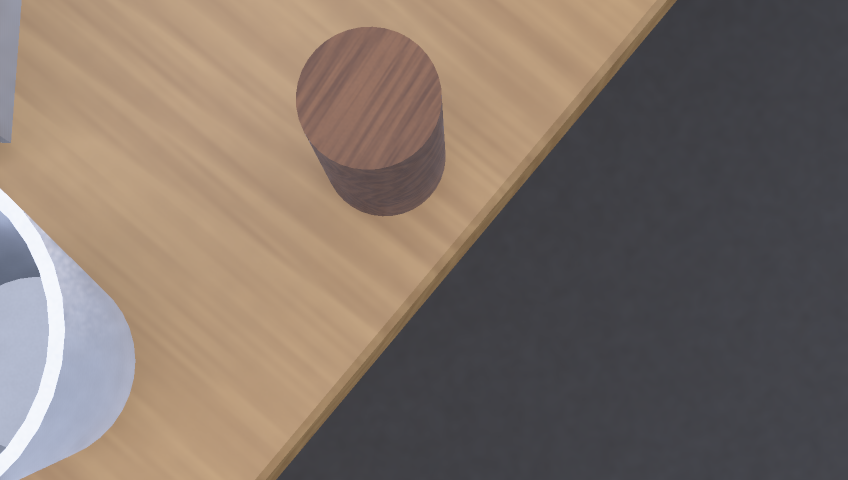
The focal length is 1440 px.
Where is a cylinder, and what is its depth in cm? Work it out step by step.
Location: (374, 119)
Endpoints: (302, 126), (442, 117)
Size in pixels = sqrt((442 - 302)^2 + (126 - 117)^2) = 140 px
Physical size: about 3.1 cm
Depth = focal length * physical size / size in pixels = 1440 * 3.1 / 140 = 31.9 cm
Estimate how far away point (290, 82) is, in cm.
38.8
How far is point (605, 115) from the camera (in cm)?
119.9
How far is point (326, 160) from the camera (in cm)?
32.3
